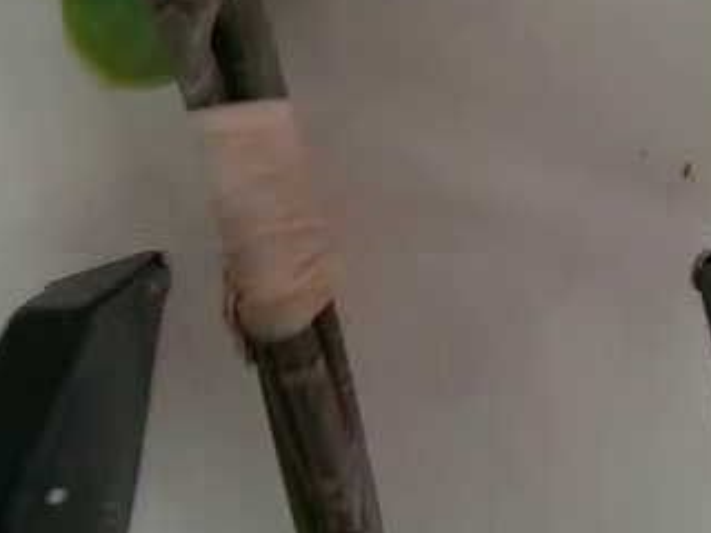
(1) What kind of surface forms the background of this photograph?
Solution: A plain, pale grey surface
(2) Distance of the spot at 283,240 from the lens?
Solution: 100 mm.
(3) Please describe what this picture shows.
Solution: The picture shows dark, stick-like pieces bound together with a pinkish-beige wrapping, lying between two dark gripper fingers against a pale grey surface, with part of a rounded green object at the top left.
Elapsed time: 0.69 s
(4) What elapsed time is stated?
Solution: 0.69 s
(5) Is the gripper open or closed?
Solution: Open
